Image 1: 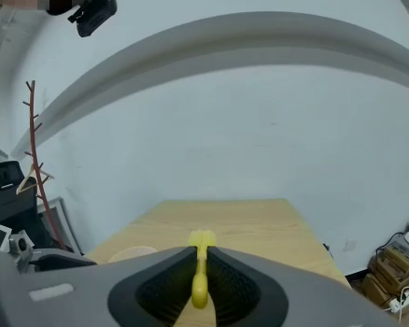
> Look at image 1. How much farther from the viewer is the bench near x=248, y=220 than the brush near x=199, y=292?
Something like 34.6 centimeters.
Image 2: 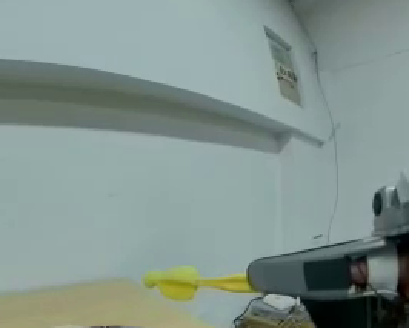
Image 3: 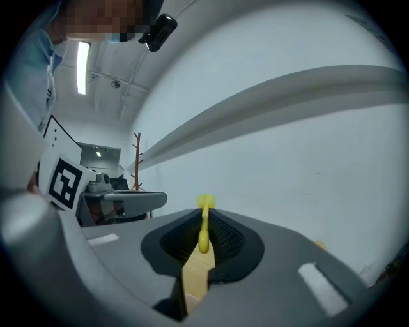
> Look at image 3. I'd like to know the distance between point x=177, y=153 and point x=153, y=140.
My estimate is 32.6 centimeters.
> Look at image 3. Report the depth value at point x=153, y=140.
The camera is 94.5 centimeters from point x=153, y=140.
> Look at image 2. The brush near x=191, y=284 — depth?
I'd say 19.6 centimeters.
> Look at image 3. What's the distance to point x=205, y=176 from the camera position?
64.6 centimeters from the camera.
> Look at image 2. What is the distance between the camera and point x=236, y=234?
130.7 centimeters.
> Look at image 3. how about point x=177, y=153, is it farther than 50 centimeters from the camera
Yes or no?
Yes.
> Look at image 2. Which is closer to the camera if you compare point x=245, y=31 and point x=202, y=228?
Should be point x=202, y=228.
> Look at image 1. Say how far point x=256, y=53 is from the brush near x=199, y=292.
Straight line: 72.7 centimeters.
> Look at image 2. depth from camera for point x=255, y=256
About 144.5 centimeters.
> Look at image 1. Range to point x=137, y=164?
It's 69.4 centimeters away.
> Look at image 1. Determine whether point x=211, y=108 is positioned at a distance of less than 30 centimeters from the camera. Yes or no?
No.
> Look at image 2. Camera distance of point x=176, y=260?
98.3 centimeters.
